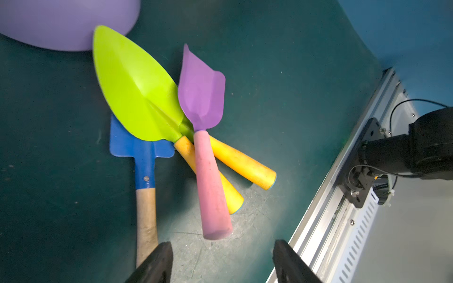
Input: What is the vector from the point where the gripper's fingertips close together to the pink handle? Camera axes: x right, y up, z backward. Unit: cm.
Output: [-0.6, 0.0, -2.6]
Input: What is the position of the green blade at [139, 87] relative to the gripper's fingertip point, as x, y, z in cm with camera axes x right, y up, z backward?
Output: [-8.3, 10.8, -6.0]
